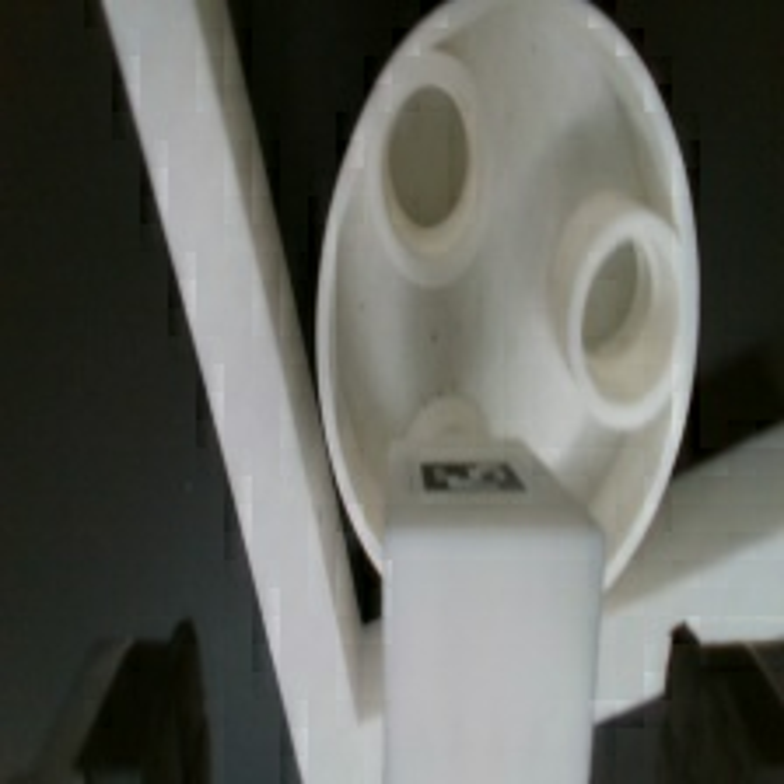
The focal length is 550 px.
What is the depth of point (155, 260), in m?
0.169
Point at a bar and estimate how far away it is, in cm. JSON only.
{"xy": [246, 351], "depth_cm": 14.5}
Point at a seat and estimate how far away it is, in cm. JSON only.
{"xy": [491, 281], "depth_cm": 16.5}
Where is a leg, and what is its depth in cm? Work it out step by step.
Pixel: (491, 649)
Opposite edges: (386, 616), (596, 616)
Size in the image = 596 - 386 = 210 px
Physical size ~ 3.4 cm
Depth = focal length * physical size / size in the image = 550 * 3.4 / 210 = 8.9 cm
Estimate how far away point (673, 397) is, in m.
0.157
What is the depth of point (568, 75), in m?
0.153
